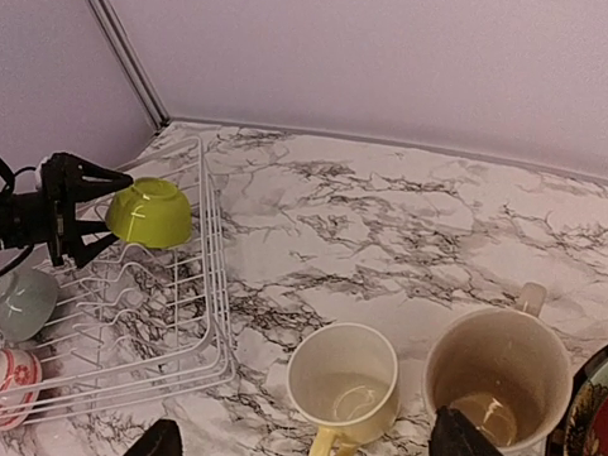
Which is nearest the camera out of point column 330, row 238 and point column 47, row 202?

Point column 47, row 202

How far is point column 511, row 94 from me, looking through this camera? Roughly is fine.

Around 469 mm

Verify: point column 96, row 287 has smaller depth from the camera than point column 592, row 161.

Nope

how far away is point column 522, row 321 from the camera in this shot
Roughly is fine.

Around 247 mm

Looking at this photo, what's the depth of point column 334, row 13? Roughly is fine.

Around 511 mm

